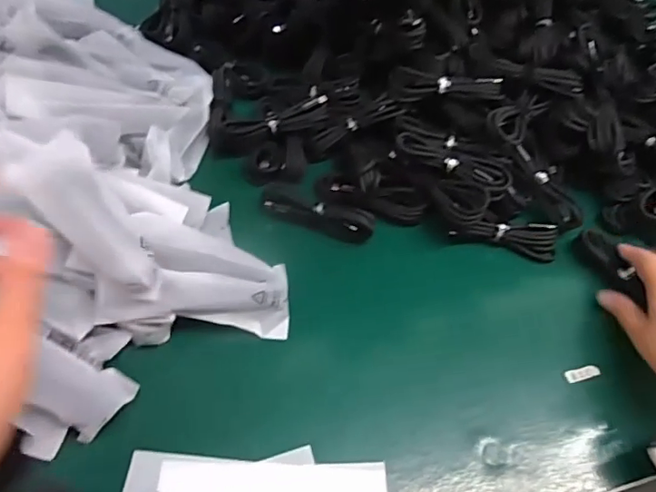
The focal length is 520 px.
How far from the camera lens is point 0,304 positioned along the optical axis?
238 mm

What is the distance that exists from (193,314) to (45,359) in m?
0.106

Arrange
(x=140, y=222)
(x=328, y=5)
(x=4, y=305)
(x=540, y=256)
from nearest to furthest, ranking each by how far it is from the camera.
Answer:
(x=4, y=305) < (x=140, y=222) < (x=540, y=256) < (x=328, y=5)

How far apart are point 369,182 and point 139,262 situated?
204 millimetres

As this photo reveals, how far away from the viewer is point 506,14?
55.3cm

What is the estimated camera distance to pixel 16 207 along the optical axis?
1.214 feet

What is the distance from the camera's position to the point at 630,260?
0.455 m

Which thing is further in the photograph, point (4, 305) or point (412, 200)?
point (412, 200)

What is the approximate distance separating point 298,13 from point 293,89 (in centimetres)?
8.7

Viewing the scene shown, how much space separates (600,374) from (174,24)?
60.0cm

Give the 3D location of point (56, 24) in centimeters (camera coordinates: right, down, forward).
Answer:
(-29.0, -23.6, 55.0)

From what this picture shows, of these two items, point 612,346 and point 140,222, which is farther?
point 612,346

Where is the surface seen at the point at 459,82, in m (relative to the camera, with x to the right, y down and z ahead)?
(0.135, -0.168, 0.528)

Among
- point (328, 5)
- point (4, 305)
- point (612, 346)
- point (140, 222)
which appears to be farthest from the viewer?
point (328, 5)

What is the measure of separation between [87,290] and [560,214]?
43.3cm

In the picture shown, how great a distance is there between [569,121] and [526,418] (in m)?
0.279

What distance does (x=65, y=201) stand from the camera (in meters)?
0.378

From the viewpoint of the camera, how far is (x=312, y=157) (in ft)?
1.763

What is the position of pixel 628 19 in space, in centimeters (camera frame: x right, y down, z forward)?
(37.0, -27.9, 63.5)

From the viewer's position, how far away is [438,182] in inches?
18.96

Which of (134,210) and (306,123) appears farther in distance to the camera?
(306,123)

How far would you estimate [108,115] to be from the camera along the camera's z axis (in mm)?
457

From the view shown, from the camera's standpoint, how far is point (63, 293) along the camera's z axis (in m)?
0.396
